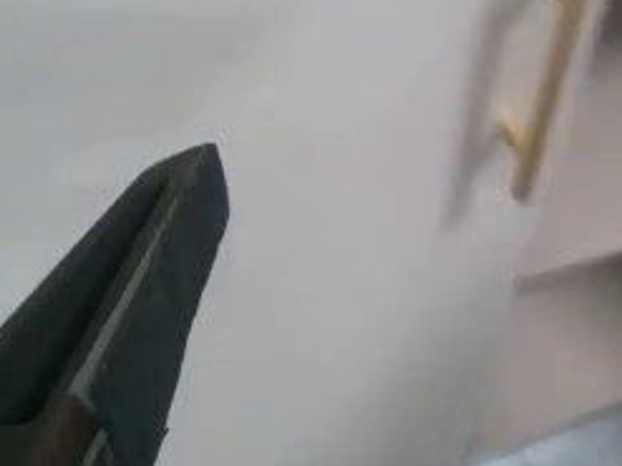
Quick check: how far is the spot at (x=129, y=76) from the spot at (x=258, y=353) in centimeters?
23.2 cm
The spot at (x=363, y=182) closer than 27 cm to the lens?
no
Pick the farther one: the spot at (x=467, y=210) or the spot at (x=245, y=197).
the spot at (x=467, y=210)
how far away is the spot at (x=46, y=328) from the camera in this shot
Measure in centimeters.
9.9 cm
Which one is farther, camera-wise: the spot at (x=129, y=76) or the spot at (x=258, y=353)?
the spot at (x=258, y=353)
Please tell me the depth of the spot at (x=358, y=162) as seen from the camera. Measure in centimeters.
42.3 cm
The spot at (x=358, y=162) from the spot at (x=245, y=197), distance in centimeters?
5.9 cm
